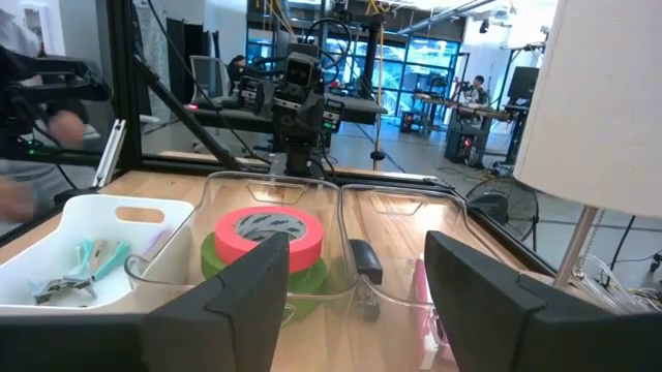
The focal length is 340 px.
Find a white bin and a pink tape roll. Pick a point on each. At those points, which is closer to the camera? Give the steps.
White bin: at (42, 264), depth ≈ 33.3 cm
Pink tape roll: at (249, 223), depth ≈ 39.9 cm
Comparison: 33.3 < 39.9
Answer: white bin
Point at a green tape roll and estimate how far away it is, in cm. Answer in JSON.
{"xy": [306, 280], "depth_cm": 35.9}
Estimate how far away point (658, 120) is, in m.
0.248
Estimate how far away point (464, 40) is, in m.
4.597
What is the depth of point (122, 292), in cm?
35.2
